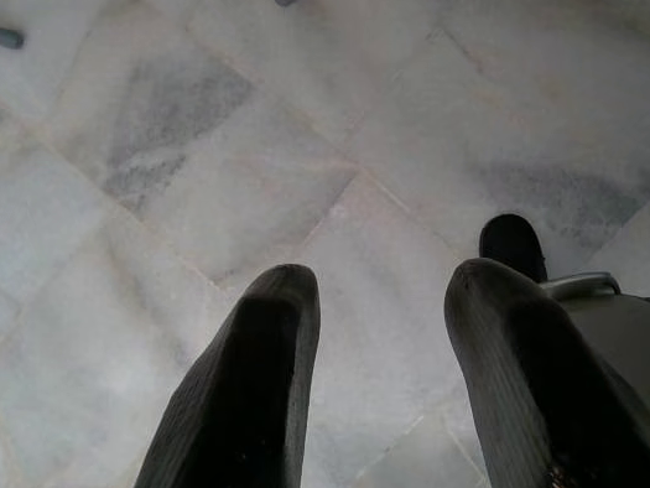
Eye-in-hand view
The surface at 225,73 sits 69.9 cm from the camera.
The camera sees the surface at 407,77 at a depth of 64.2 cm.
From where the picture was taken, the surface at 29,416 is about 81.6 cm away.
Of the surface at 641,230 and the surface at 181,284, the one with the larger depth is the surface at 181,284.
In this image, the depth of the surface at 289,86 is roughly 67.8 cm.
